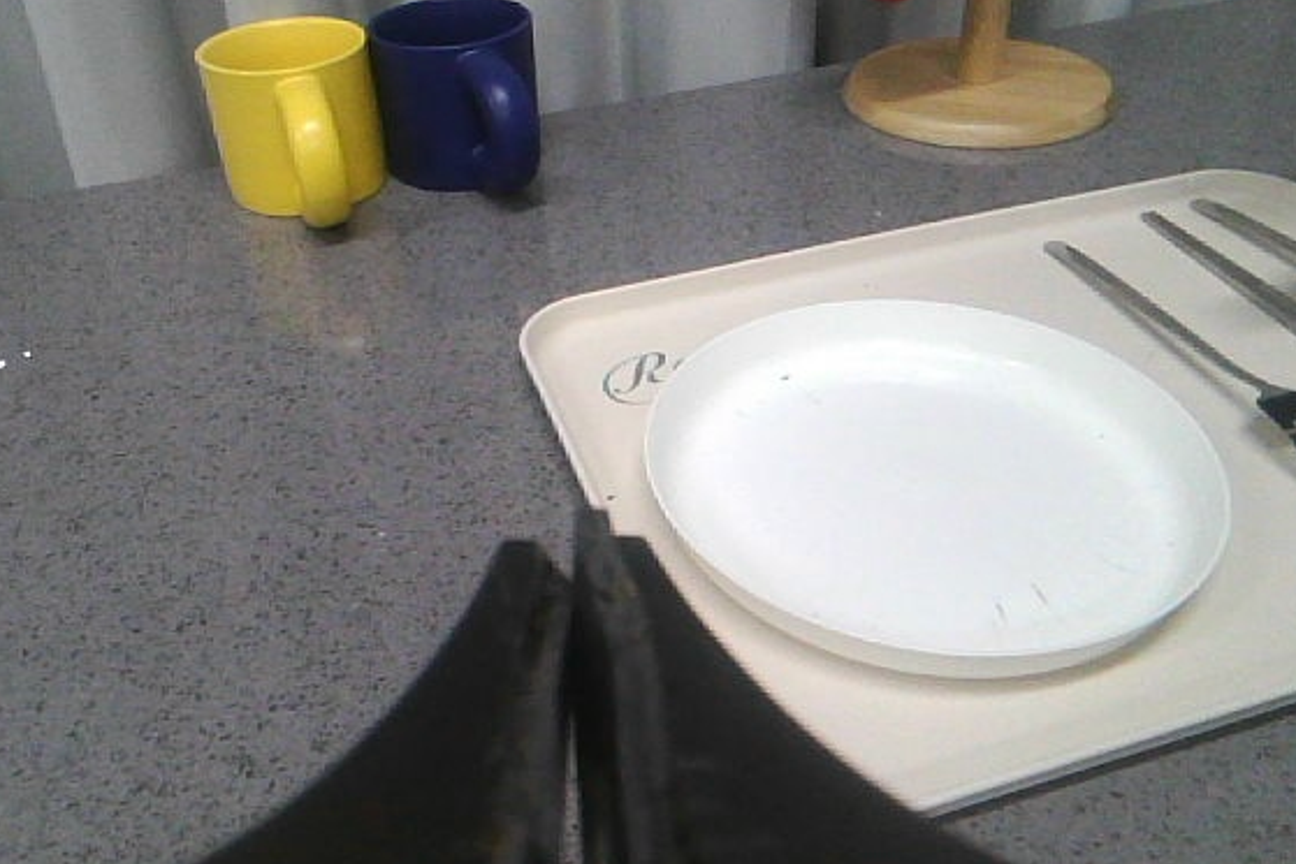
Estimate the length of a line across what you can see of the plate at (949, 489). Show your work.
True size: about 18.3 cm
Opposite edges: (646, 459), (1229, 518)
Size in pixels = sqrt((1229 - 646)^2 + (518 - 459)^2) = 586 px
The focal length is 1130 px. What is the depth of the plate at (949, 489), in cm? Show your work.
Depth = focal length * true size / size in pixels = 1130 * 18.3 / 586 = 35.3 cm
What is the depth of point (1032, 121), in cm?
61.4
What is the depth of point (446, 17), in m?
0.641
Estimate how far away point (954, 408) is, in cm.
42.9
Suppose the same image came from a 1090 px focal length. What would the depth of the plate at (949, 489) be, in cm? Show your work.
Depth = focal length * true size / size in pixels = 1090 * 18.3 / 586 = 34.0 cm
